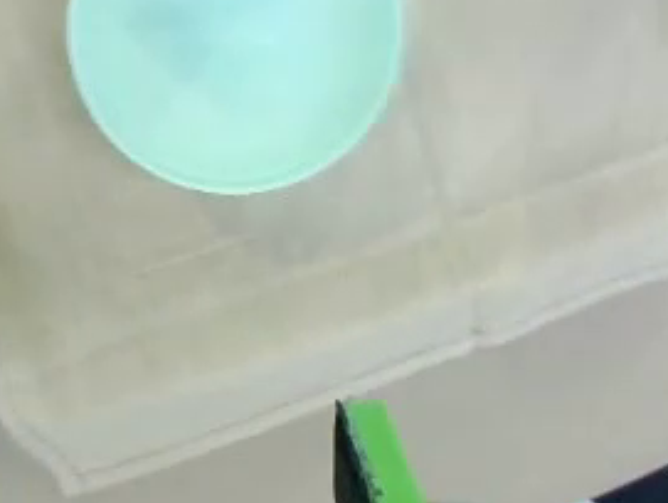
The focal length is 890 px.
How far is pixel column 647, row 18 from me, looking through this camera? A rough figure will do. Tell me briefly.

Roughly 38 centimeters.

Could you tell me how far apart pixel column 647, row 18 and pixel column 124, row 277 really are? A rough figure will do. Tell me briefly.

It comes to 26 centimeters.

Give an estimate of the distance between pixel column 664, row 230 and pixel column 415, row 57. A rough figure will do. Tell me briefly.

Around 16 centimeters, point to point.

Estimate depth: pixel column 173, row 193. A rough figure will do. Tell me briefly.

Close to 36 centimeters.

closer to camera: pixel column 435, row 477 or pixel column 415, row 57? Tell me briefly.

Pixel column 415, row 57, I think.

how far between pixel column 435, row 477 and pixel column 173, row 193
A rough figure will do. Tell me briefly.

Straight line: 20 centimeters.

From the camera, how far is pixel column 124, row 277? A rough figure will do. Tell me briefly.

37 centimeters from the camera.

